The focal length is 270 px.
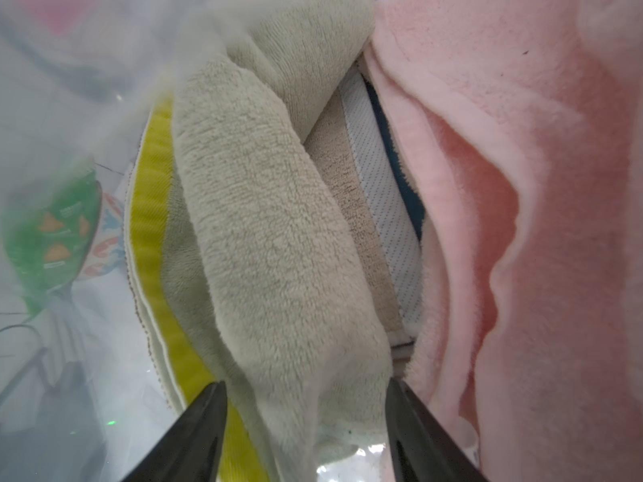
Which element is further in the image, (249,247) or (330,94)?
(330,94)

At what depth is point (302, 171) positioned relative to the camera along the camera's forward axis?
0.108 m

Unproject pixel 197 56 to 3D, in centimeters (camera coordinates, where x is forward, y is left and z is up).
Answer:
(11.4, 5.3, 7.4)

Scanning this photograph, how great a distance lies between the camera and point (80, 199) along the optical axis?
0.259 m

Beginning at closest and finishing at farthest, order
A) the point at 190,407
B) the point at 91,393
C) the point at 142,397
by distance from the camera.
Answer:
the point at 190,407
the point at 142,397
the point at 91,393

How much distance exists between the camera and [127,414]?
0.903ft

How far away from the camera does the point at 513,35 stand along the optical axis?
0.429 ft

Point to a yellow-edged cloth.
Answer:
(151, 188)

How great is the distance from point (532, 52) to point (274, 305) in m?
0.150

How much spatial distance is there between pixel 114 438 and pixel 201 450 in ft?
1.028

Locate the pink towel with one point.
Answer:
[537, 209]

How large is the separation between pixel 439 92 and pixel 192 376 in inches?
6.64

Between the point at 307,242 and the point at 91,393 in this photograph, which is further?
the point at 91,393

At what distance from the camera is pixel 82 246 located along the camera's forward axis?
268 mm

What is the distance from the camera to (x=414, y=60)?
154mm

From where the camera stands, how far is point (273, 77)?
0.131 m

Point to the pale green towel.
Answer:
(273,250)

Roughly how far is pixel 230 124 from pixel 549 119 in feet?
0.412

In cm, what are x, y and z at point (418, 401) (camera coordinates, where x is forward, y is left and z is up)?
(8.1, -2.8, -4.4)

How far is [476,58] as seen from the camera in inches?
5.41
